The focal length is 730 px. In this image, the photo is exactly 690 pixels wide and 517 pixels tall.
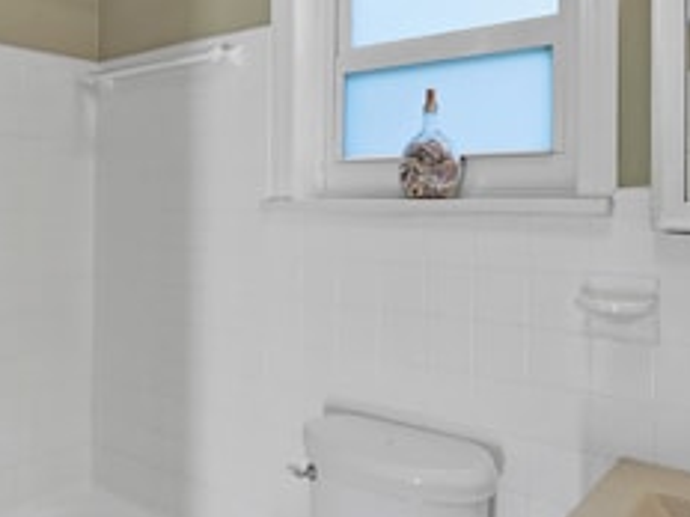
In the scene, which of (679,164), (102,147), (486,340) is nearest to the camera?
(679,164)

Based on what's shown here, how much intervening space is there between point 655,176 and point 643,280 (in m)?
0.20

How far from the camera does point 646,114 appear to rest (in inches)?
55.9

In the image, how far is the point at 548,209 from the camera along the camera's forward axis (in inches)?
59.5

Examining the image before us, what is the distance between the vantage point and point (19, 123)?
2068mm

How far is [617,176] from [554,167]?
0.56 feet

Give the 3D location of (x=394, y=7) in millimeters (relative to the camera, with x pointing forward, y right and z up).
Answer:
(1820, 108, 628)

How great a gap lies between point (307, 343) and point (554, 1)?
0.96 m

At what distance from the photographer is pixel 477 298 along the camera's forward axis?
1.62 metres

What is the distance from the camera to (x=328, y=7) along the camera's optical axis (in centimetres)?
188

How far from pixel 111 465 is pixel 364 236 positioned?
117 cm

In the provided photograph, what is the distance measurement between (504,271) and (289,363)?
23.9 inches

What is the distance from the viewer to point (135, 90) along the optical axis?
216cm

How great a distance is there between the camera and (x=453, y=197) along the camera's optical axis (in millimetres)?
1691

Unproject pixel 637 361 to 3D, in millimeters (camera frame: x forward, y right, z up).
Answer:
(1448, 526, -184)

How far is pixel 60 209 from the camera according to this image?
221cm

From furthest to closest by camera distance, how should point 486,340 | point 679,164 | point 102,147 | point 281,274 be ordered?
point 102,147 → point 281,274 → point 486,340 → point 679,164

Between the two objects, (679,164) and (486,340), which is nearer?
(679,164)

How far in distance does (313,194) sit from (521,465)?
80cm

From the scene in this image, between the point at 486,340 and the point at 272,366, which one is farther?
the point at 272,366

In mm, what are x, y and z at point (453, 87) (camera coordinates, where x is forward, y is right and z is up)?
(1755, 241, 408)

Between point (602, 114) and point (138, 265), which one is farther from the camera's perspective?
point (138, 265)

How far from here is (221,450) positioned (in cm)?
202
